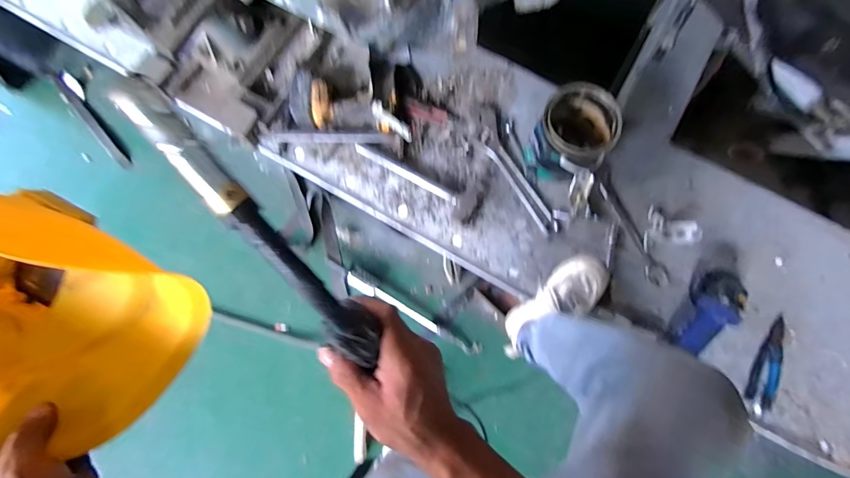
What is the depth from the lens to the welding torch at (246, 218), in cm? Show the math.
Opposite edges: (116, 83), (377, 357)
Physical span across the view ≈ 25.6 cm
Apparent span = √((377 − 116)² + (357 − 83)²) = 378 px
Focal length ≈ 380 px
Distance = focal length × physical span / apparent span = 380 × 25.6 / 378 = 25.7 cm
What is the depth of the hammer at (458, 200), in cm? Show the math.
Opposite edges: (355, 150), (486, 189)
Physical span across the view ≈ 32.3 cm
Apparent span = √((486 − 355)² + (189 − 150)²) = 137 px
Distance = focal length × physical span / apparent span = 380 × 32.3 / 137 = 89.6 cm
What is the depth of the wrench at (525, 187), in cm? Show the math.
Opposite edges: (488, 139), (556, 233)
Physical span across the view ≈ 27.5 cm
Apparent span = √((556 − 488)² + (233 − 139)²) = 116 px
Distance = focal length × physical span / apparent span = 380 × 27.5 / 116 = 90.1 cm
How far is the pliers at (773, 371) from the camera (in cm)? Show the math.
Opposite edges: (782, 316), (754, 413)
Physical span across the view ≈ 22.0 cm
Apparent span = √((782 − 754)² + (413 − 316)²) = 101 px
Distance = focal length × physical span / apparent span = 380 × 22.0 / 101 = 82.8 cm
